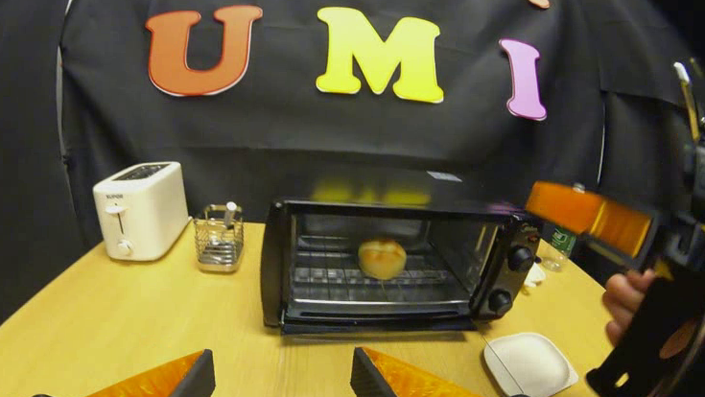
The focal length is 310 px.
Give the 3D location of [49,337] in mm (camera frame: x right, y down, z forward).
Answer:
(-377, 198, 203)

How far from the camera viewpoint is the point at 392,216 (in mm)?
302

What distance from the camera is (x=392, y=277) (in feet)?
1.421

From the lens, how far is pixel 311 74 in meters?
0.664

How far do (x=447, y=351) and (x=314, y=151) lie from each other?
56.1 cm

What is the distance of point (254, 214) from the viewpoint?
2.445ft

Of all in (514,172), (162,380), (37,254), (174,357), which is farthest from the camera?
(514,172)

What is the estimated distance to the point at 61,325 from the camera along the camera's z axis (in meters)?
0.232

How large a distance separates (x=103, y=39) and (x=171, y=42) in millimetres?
220

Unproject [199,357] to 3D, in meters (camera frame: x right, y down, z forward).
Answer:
(-0.068, 0.084, 0.112)

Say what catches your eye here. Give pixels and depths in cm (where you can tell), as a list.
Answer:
- black electric oven (371,321): 35.1 cm
- white toaster (141,210): 39.5 cm
- wire holder (220,237)
- empty white plate (529,363): 29.7 cm

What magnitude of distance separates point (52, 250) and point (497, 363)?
3.374 ft

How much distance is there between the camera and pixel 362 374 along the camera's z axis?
12.3 cm

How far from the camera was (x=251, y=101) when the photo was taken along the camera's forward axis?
2.157 feet

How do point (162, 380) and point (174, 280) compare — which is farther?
point (174, 280)

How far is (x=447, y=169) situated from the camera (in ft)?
2.598

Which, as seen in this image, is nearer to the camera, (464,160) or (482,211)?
(482,211)

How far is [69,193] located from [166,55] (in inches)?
20.18
